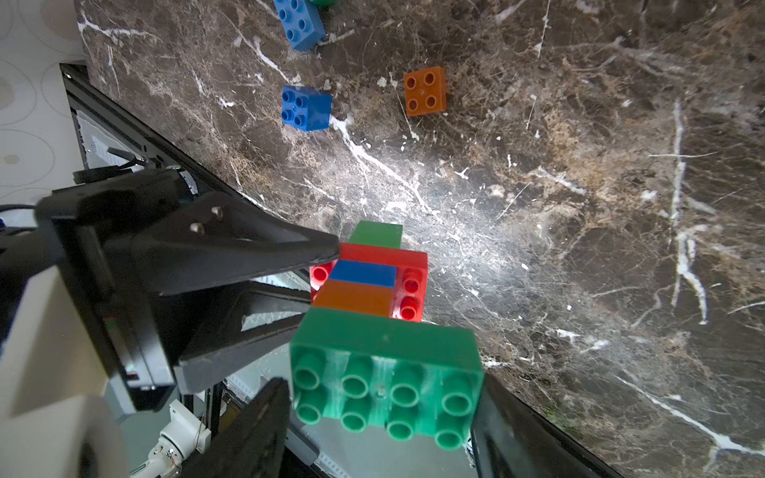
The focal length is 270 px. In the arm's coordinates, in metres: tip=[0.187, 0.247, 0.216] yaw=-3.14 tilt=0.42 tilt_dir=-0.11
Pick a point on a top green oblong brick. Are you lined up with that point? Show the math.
Top green oblong brick: pixel (384, 364)
Spot straight below the gripper: (383, 390)
Offset right in the picture ≈ 0.001 m
Offset up in the picture ≈ 0.016 m
Picture right, in the arm's axes = (cos(yaw), sin(yaw)) = (cos(-3.14), sin(-3.14)) = (-1.000, -0.002)
Picture up, in the arm's axes = (-sin(yaw), cos(yaw)) = (0.002, -1.000)
Move = offset right × picture right + offset up × picture up = 0.001 × (-1.000, -0.002) + 0.016 × (0.002, -1.000) = (-0.001, -0.016) m
Target = tip + move = (0.187, 0.247) + (-0.001, -0.016) = (0.186, 0.231) m
Distance to move = √((-0.001)² + (-0.016)²) = 0.016 m
Lined up (within 0.02 m)? 0.016 < 0.02, so yes
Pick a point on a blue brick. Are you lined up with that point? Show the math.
Blue brick: pixel (305, 108)
Spot straight below the gripper: (383, 390)
Offset right in the picture ≈ -0.159 m
Offset up in the picture ≈ 0.085 m
Picture right, in the arm's axes = (cos(yaw), sin(yaw)) = (cos(-3.14), sin(-3.14)) = (-1.000, -0.002)
Picture up, in the arm's axes = (-sin(yaw), cos(yaw)) = (0.002, -1.000)
Move = offset right × picture right + offset up × picture up = -0.159 × (-1.000, -0.002) + 0.085 × (0.002, -1.000) = (0.159, -0.085) m
Target = tip + move = (0.187, 0.247) + (0.159, -0.085) = (0.346, 0.162) m
Distance to move = √(0.159² + (-0.085)²) = 0.180 m
Lined up (within 0.02 m)? 0.180 ≥ 0.02, so no
